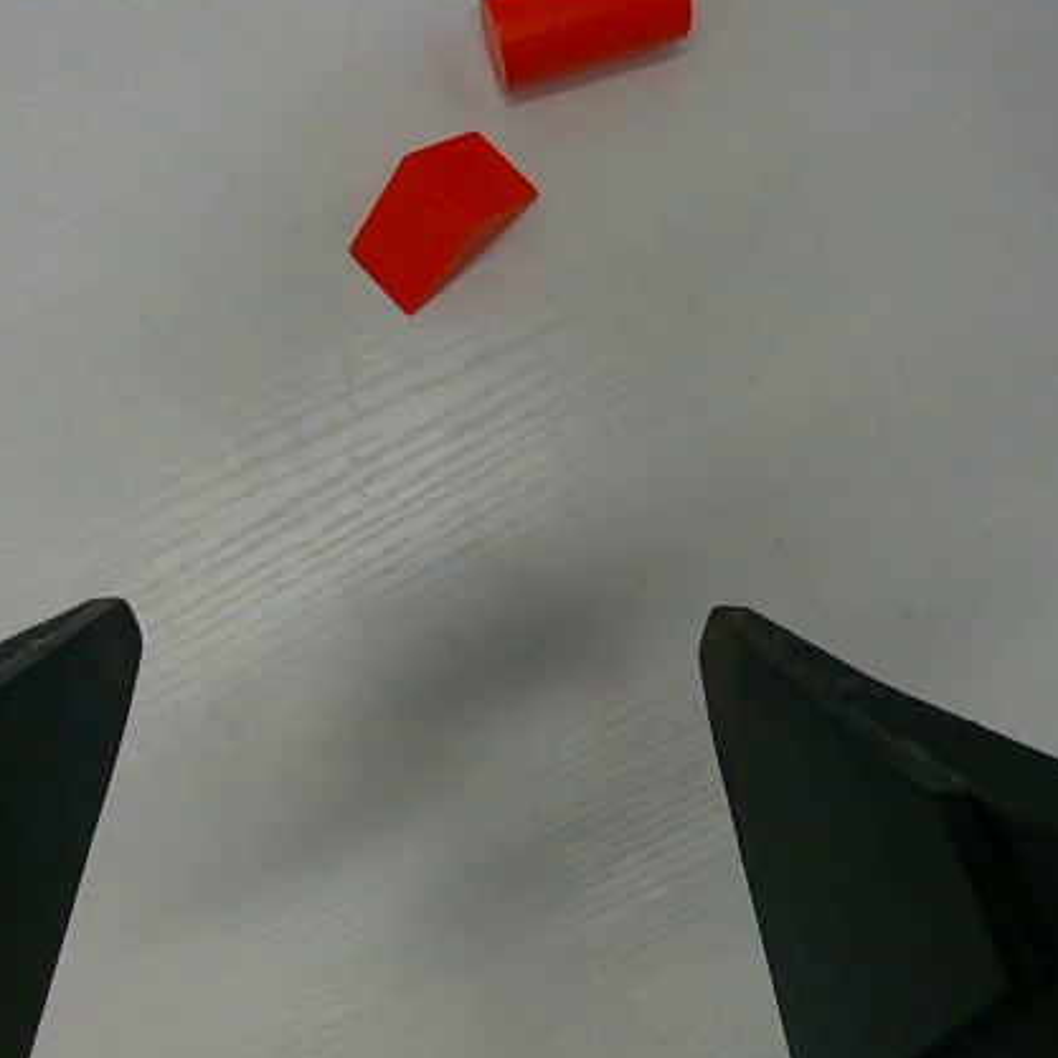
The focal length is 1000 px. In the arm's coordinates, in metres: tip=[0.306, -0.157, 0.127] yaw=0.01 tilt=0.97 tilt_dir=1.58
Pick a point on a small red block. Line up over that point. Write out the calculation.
Small red block: at (455, 191)
Going straight down, the gripper lands at: (433, 613)
Offset right in the picture ≈ 0.005 m
Offset up in the picture ≈ 0.103 m
Picture right, in the arm's axes = (cos(yaw), sin(yaw)) = (cos(0.01), sin(0.01)) = (1.000, 0.010)
Picture up, in the arm's axes = (-sin(yaw), cos(yaw)) = (-0.010, 1.000)
Move = offset right × picture right + offset up × picture up = 0.005 × (1.000, 0.010) + 0.103 × (-0.010, 1.000) = (0.004, 0.103) m
New position = tip + move = (0.306, -0.157) + (0.004, 0.103) = (0.310, -0.054) m
Distance to move = √(0.004² + 0.103²) = 0.103 m
Lined up before the move (within 0.02 m)? 0.103 ≥ 0.02, so no
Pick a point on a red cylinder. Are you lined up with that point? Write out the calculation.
Red cylinder: at (625, 3)
Going straight down, the gripper lands at: (433, 613)
Offset right in the picture ≈ 0.047 m
Offset up in the picture ≈ 0.152 m
Picture right, in the arm's axes = (cos(yaw), sin(yaw)) = (cos(0.01), sin(0.01)) = (1.000, 0.010)
Picture up, in the arm's axes = (-sin(yaw), cos(yaw)) = (-0.010, 1.000)
Move = offset right × picture right + offset up × picture up = 0.047 × (1.000, 0.010) + 0.152 × (-0.010, 1.000) = (0.045, 0.152) m
New position = tip + move = (0.306, -0.157) + (0.045, 0.152) = (0.351, -0.005) m
Distance to move = √(0.045² + 0.152²) = 0.159 m
Lined up (within 0.02 m)? 0.159 ≥ 0.02, so no
